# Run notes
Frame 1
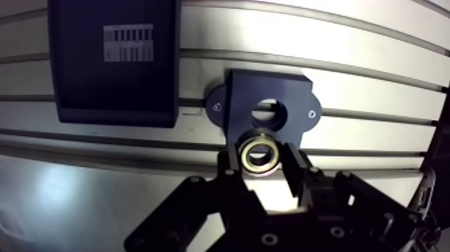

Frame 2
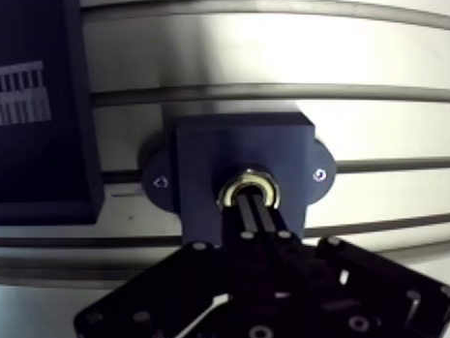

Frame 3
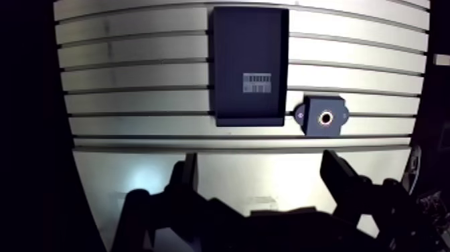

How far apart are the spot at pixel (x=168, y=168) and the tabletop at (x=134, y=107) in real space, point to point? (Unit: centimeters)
14.2 cm
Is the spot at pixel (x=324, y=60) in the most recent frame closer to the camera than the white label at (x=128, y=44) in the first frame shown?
no
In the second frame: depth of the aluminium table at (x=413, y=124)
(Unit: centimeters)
22.8 cm
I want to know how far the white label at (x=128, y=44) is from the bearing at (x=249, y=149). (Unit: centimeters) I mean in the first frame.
14.8 cm
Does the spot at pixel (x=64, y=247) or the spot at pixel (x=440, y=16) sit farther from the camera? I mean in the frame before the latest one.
the spot at pixel (x=64, y=247)
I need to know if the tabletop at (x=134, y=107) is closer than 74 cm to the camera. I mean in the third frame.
yes
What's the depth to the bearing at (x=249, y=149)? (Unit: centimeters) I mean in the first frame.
17.5 cm
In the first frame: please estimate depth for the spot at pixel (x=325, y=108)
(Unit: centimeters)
26.2 cm
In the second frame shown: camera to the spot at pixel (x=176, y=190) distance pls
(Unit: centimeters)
20.7 cm
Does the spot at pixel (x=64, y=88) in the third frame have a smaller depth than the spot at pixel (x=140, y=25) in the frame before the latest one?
no
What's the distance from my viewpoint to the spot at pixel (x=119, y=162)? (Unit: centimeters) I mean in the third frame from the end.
28.6 cm
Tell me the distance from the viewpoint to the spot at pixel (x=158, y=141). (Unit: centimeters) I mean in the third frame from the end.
28.0 cm
